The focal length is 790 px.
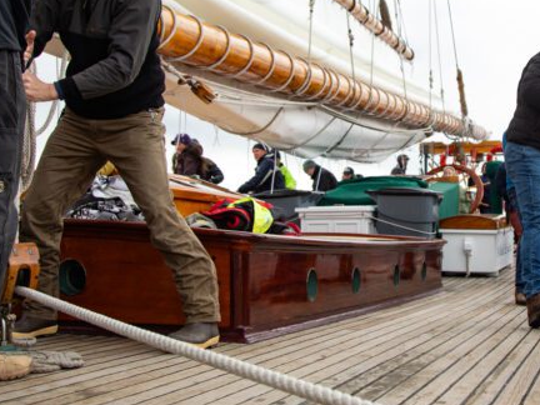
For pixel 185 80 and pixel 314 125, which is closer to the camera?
pixel 185 80

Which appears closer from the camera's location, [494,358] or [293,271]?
[494,358]

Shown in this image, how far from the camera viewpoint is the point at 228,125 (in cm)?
574

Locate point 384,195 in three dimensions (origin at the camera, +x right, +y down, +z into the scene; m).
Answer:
(0.90, -0.05, 6.09)

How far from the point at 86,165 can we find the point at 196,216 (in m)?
0.73

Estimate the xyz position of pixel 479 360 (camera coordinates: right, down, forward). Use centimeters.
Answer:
(68, 51, 254)

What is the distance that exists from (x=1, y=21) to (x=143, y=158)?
0.75m

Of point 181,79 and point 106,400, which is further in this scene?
point 181,79

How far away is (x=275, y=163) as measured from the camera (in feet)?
22.7

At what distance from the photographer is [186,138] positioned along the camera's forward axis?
6356mm

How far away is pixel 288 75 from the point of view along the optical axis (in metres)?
5.03

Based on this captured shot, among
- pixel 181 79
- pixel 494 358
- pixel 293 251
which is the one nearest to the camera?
pixel 494 358

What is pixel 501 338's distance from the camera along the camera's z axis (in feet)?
10.1

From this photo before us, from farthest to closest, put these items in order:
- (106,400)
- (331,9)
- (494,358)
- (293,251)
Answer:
(331,9) > (293,251) > (494,358) > (106,400)

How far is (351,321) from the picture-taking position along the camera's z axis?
3.62 m

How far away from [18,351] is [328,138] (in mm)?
4670

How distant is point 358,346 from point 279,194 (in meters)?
3.85

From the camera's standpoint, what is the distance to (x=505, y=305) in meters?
4.41

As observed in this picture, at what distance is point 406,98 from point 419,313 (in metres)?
4.41

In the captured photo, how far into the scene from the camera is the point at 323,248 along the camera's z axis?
344 cm

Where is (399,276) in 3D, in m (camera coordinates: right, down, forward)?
(0.77, 0.44, 4.68)

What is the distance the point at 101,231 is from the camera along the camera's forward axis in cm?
306

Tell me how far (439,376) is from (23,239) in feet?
4.54
